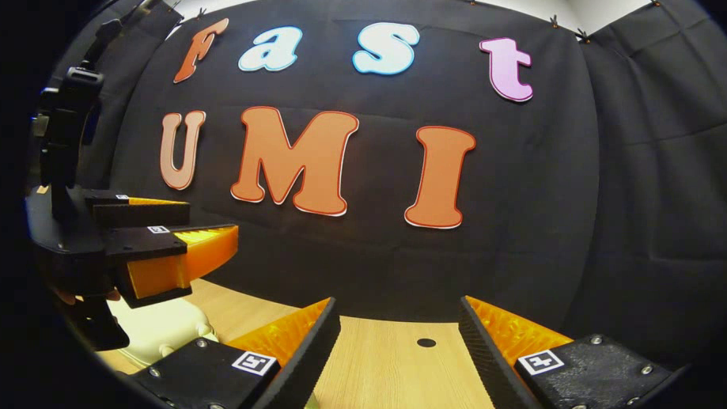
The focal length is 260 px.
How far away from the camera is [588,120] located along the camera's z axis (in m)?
0.549

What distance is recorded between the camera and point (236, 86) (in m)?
0.671

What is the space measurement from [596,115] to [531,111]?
299mm

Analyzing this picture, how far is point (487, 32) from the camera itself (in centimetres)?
58.2

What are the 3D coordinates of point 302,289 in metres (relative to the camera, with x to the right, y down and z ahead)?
(-0.191, 0.295, 0.720)

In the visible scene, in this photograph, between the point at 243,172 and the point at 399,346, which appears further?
the point at 243,172

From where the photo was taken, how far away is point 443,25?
1.955ft

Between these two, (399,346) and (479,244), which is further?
(479,244)

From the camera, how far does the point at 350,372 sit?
0.458 m

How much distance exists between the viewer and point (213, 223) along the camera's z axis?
712mm

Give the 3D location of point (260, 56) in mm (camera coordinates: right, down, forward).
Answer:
(-367, -545, 662)

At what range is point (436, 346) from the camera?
0.573 m

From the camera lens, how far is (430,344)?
0.584m

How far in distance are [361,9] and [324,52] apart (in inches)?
9.66

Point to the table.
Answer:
[394, 388]

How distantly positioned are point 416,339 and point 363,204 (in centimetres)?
45.8

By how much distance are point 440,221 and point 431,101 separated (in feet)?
1.217
